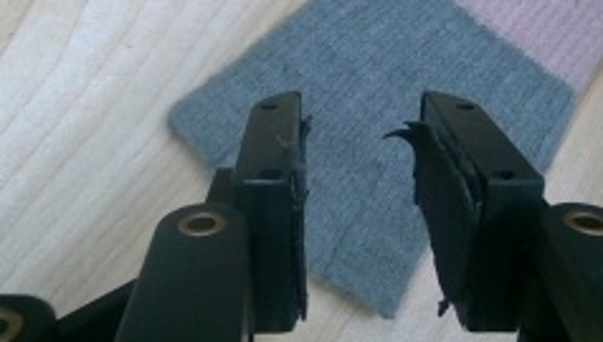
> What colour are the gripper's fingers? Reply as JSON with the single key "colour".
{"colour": "black"}
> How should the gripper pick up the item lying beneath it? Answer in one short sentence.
Lower the open fingers to the fabric and gently pinch a fold of it before lifting.
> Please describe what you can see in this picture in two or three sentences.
A black two-fingered gripper is open above a piece of grey ribbed fabric with a pink section at the top right. The fabric lies on a pale surface with a wood grain. The pads on the gripper's fingers look torn, with bits of black material sticking out.
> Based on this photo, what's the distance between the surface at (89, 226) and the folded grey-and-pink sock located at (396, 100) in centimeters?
10.4
